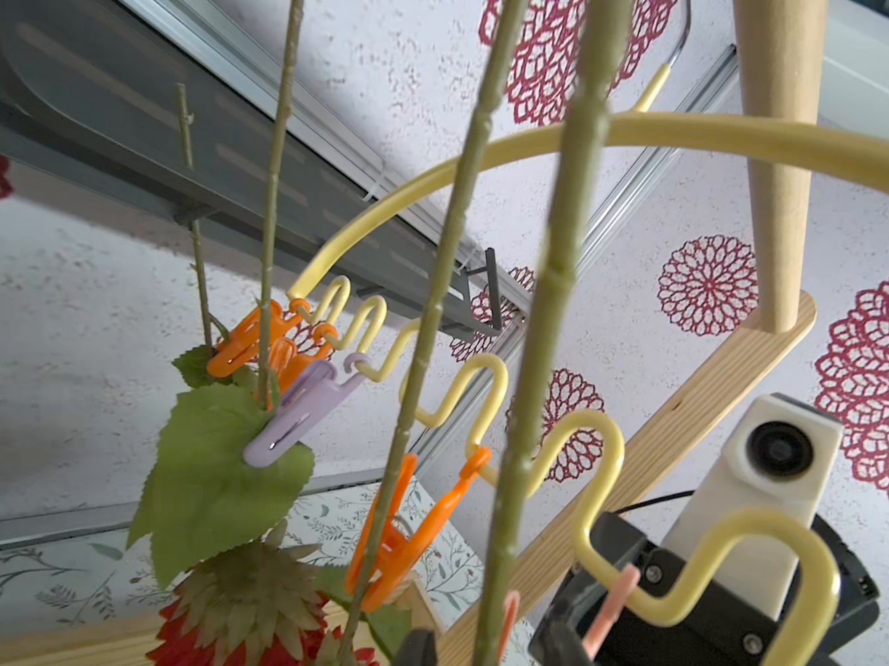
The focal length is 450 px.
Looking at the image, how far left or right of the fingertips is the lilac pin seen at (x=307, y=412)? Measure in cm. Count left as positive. 9.1
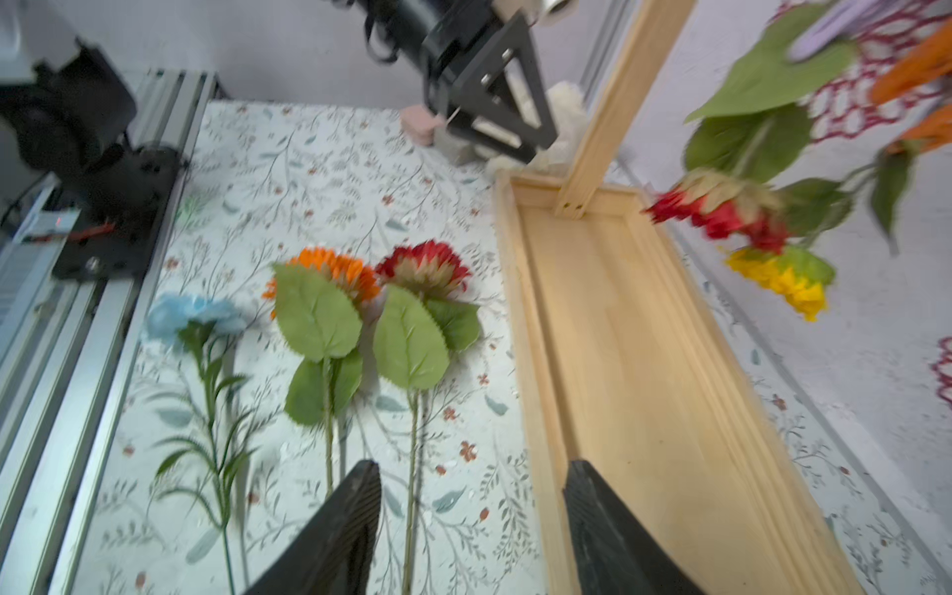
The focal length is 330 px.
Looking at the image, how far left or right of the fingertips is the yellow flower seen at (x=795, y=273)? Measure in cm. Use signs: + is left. -26.4
